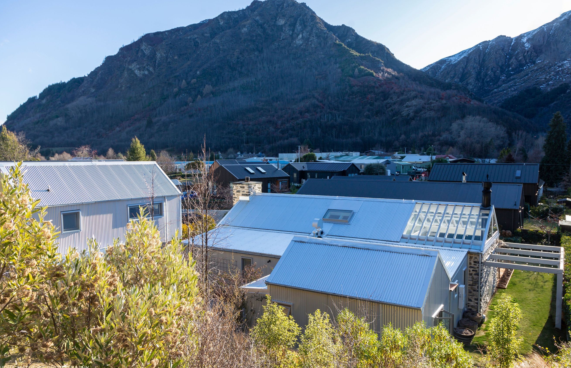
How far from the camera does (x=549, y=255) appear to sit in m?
15.3

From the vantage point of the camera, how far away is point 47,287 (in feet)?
15.2

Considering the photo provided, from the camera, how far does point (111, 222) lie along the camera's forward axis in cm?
1914

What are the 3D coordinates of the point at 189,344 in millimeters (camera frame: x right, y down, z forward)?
(-1385, 2324, 5049)

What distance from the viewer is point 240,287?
11.9 metres

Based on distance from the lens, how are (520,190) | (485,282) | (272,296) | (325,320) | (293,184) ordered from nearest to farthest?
(325,320)
(272,296)
(485,282)
(520,190)
(293,184)

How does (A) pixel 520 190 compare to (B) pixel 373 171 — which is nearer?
(A) pixel 520 190

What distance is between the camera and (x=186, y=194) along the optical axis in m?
22.5

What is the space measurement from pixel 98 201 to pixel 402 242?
15351 millimetres

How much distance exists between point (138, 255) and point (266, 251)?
9.53 m

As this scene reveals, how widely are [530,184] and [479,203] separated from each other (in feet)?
61.7

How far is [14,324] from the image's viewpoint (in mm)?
4487

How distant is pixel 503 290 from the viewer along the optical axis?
1691 centimetres

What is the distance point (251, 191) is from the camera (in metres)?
20.3

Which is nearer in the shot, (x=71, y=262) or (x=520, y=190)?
(x=71, y=262)

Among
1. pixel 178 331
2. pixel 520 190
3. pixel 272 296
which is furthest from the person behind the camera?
pixel 520 190

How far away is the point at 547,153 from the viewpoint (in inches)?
1928

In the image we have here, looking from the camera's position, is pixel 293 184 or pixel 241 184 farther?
pixel 293 184

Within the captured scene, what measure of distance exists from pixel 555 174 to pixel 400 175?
2229cm

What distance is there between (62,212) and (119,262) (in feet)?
47.6

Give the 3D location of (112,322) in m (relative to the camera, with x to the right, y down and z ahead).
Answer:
(-1.98, 1.58, 4.01)

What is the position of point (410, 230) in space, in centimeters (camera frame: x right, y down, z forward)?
(551, 203, 1517)

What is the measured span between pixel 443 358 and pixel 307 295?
4860 millimetres
